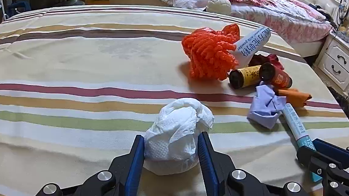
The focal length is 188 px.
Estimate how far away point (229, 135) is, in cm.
16.2
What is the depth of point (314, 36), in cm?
118.2
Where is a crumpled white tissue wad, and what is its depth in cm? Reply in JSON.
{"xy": [178, 133], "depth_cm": 10.5}
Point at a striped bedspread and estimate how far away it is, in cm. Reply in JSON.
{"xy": [46, 84], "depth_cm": 17.7}
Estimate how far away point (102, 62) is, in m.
0.219
